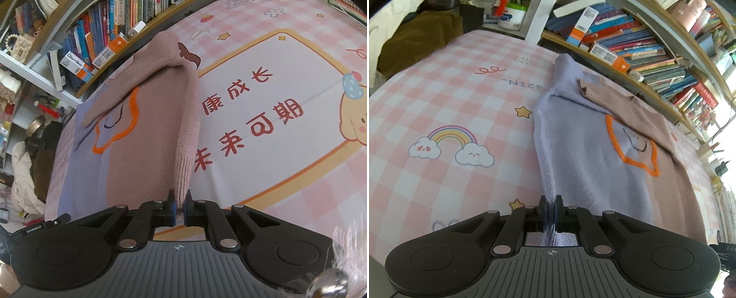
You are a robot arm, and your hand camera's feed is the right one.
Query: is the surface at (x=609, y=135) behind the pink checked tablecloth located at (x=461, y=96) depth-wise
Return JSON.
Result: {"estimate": true}
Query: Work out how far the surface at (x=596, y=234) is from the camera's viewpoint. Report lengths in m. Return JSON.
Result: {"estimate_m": 0.069}
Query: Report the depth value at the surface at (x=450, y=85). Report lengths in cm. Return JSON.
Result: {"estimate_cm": 21.6}
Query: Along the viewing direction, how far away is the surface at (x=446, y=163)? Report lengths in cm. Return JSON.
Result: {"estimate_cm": 15.5}
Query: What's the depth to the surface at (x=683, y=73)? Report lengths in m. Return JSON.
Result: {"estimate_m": 0.477}
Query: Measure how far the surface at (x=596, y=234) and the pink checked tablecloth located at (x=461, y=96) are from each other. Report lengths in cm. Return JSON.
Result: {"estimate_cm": 24.3}
